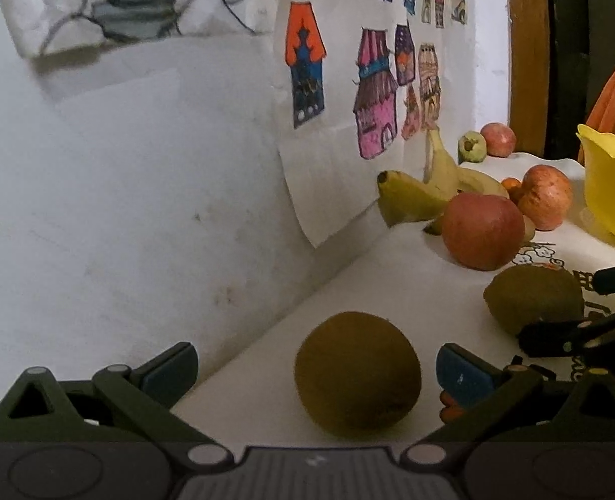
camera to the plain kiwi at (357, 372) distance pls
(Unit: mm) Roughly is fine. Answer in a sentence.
I'd say 144 millimetres.

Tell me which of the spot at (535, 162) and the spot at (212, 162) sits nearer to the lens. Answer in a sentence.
That's the spot at (212, 162).

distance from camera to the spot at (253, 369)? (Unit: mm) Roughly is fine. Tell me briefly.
Depth: 204 millimetres.

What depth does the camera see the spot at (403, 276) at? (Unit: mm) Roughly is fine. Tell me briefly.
Close to 280 millimetres.

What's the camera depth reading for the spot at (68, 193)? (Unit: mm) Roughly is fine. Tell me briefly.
119 millimetres.

